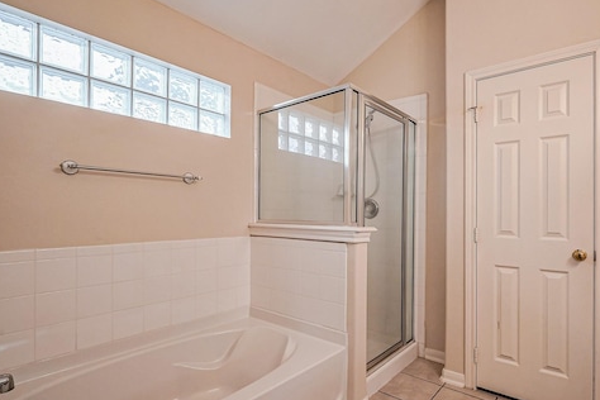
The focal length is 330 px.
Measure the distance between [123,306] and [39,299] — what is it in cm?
35

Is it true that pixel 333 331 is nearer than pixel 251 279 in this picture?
Yes

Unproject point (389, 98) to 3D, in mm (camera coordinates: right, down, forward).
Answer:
(776, -878, 2698)

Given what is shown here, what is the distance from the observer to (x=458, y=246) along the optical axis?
2.06m

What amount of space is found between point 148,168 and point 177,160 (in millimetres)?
172

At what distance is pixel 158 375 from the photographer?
5.97 feet

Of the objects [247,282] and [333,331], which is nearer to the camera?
[333,331]

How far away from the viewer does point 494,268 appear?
1.93m

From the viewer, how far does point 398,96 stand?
265 centimetres

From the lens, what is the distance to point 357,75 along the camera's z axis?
2.89m

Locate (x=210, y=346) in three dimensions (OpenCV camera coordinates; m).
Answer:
(-0.50, 0.84, 2.02)

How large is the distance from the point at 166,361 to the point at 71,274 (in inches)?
25.6

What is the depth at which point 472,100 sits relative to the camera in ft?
6.50

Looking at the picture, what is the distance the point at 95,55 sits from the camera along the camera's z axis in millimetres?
1766

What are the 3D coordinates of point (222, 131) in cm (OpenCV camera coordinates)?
(-51, -47, 226)

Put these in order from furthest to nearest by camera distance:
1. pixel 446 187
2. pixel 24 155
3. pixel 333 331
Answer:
pixel 446 187 > pixel 333 331 > pixel 24 155

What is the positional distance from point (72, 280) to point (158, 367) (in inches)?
24.1

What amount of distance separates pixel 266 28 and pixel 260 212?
1280mm

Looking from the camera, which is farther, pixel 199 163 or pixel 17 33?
pixel 199 163

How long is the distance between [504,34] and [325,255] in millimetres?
1740

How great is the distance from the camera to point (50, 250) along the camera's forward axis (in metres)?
1.61

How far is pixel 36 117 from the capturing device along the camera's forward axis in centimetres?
156

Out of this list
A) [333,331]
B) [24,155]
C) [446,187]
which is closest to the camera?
[24,155]
